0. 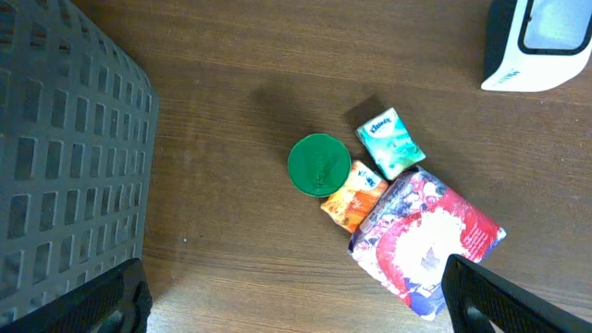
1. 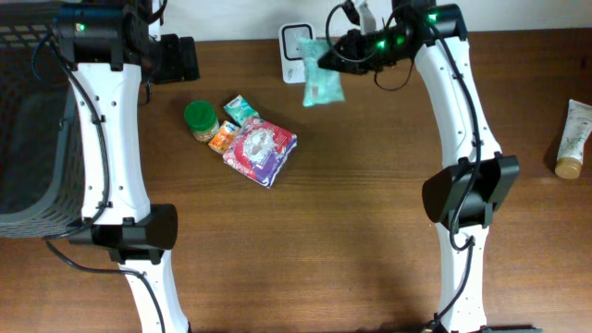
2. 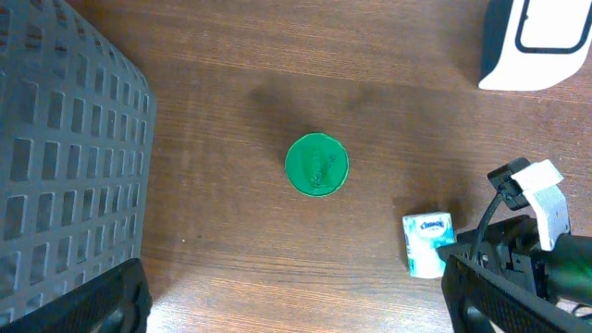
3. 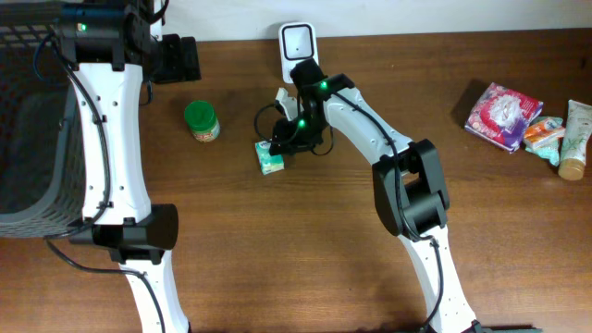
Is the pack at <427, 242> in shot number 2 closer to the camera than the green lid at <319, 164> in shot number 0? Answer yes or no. No.
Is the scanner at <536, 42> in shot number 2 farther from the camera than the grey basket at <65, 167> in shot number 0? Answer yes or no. Yes.
